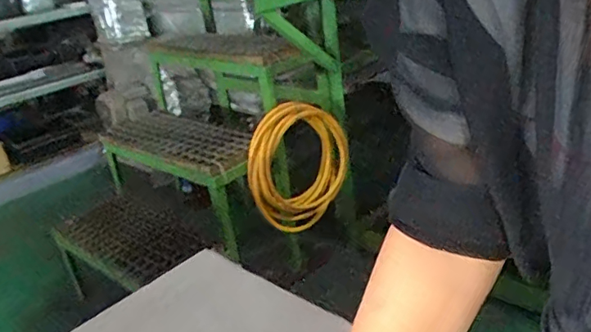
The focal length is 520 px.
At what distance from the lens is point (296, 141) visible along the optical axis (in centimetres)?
172.6

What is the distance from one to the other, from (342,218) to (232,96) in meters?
0.902

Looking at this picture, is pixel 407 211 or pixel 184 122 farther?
pixel 184 122

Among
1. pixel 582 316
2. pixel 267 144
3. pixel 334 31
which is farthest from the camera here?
pixel 334 31

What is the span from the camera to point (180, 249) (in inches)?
86.33

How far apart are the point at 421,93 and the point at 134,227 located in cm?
182.2

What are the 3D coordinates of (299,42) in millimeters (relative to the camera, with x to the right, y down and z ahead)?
(12, -394, 1643)

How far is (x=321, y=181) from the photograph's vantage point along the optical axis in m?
1.732

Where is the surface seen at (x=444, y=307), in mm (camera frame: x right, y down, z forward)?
(100, 95, 347)

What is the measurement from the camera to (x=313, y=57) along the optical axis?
5.591ft

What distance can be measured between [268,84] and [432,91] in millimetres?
1324

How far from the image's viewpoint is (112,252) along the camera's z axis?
5.998 ft

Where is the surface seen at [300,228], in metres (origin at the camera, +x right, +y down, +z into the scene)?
(0.017, 0.203, 1.679)

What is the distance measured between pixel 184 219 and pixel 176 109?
647 millimetres

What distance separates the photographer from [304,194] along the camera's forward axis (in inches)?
67.46

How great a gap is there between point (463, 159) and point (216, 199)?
1241mm

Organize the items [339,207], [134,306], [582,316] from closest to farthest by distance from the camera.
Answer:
1. [582,316]
2. [134,306]
3. [339,207]

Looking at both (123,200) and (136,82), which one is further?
(136,82)

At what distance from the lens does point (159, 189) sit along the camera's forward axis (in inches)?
84.26

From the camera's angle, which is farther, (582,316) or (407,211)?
(582,316)

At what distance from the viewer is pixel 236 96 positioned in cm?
249.3

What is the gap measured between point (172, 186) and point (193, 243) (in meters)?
0.258

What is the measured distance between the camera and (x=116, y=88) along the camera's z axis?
278.1 centimetres
